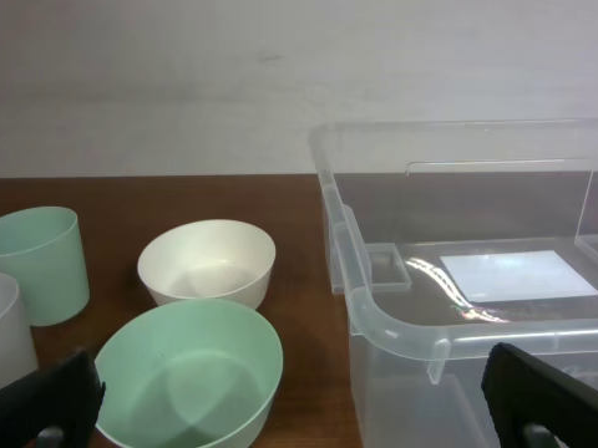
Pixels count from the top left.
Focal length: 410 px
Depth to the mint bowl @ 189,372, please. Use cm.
29.8

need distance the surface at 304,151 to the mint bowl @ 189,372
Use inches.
15.7

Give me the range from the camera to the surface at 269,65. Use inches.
21.9

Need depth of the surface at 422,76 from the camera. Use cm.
56.3

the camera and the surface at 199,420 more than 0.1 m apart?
Yes.

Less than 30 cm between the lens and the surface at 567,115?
No.

